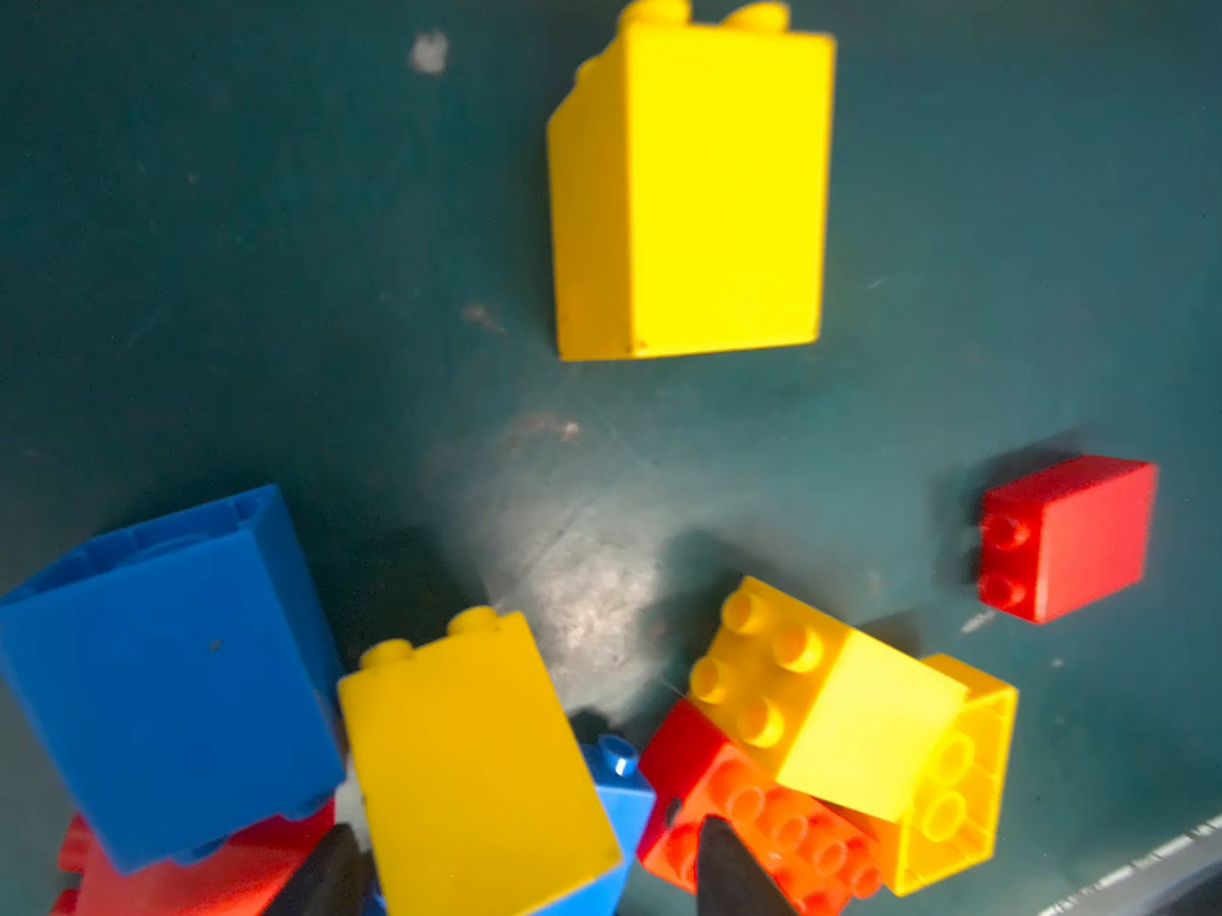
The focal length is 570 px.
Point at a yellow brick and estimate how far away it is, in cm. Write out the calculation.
Pixel: (839, 714)
Endpoints: (779, 782), (855, 629)
Size in pixels = √((855 - 779)² + (782 - 629)²) = 171 px
Actual size ≈ 3.3 cm
Depth = focal length · actual size / size in pixels = 570 · 3.3 / 171 = 11.0 cm
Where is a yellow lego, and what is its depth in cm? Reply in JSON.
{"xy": [692, 120], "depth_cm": 8.1}
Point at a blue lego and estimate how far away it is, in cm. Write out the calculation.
Pixel: (160, 647)
Endpoints: (116, 531), (233, 832)
Size in pixels = √((233 - 116)² + (832 - 531)²) = 323 px
Actual size ≈ 4.5 cm
Depth = focal length · actual size / size in pixels = 570 · 4.5 / 323 = 7.9 cm
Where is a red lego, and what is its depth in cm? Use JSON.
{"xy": [811, 849], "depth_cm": 13.4}
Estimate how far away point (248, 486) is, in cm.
10.1
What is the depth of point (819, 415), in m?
0.133
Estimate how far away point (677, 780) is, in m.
0.130
